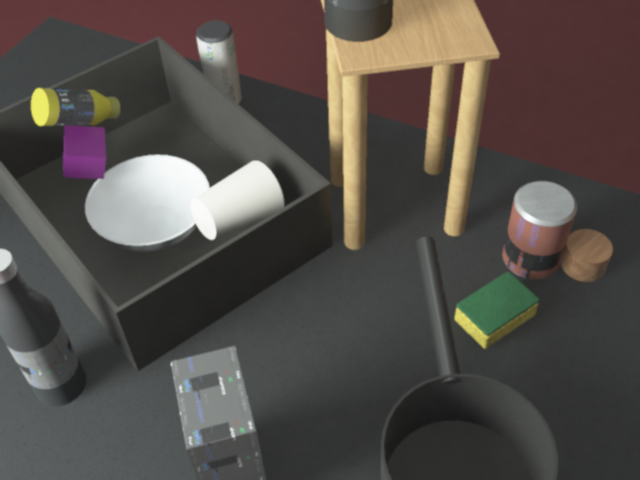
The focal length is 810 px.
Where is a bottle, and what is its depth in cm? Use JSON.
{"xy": [72, 107], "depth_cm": 107.9}
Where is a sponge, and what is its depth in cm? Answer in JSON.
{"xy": [496, 309], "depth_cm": 97.3}
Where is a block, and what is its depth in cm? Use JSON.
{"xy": [84, 152], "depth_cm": 107.5}
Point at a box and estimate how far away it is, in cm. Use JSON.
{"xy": [217, 417], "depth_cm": 74.1}
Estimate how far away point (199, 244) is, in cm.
109.3
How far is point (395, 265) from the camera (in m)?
1.063
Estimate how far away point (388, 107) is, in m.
2.480
